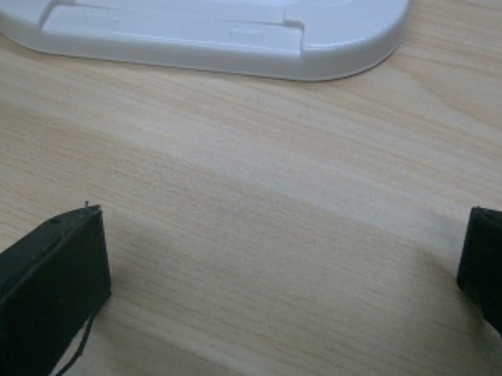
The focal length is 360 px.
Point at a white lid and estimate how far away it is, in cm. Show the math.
Location: (293, 37)
Edge pixels: (10, 37), (401, 37)
Size in pixels = 401 - 10 = 391 px
Real size: about 14.6 cm
Distance from the camera = focal length * real size / size in pixels = 360 * 14.6 / 391 = 13.4 cm
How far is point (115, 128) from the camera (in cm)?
12.1
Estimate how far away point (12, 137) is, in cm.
12.0
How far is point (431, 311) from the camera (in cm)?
9.4
